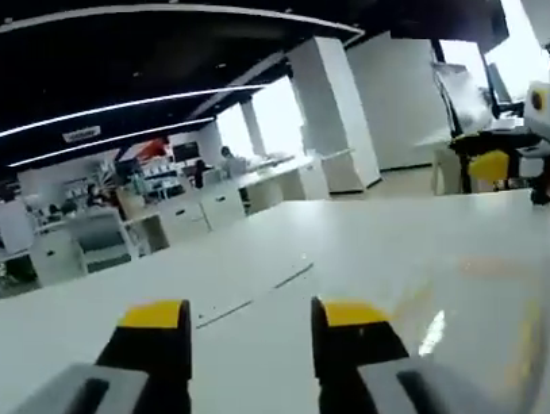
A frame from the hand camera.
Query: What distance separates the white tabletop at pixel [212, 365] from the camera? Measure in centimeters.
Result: Looks like 34.5 centimeters.
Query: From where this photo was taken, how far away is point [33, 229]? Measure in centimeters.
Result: The camera is 169.9 centimeters from point [33, 229].
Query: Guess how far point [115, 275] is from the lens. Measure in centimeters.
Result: 80.3 centimeters.
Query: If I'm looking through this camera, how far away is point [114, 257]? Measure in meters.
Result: 1.830 meters.
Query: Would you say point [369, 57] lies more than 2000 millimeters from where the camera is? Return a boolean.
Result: True
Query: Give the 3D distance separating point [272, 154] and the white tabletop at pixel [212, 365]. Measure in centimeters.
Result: 526.7 centimeters
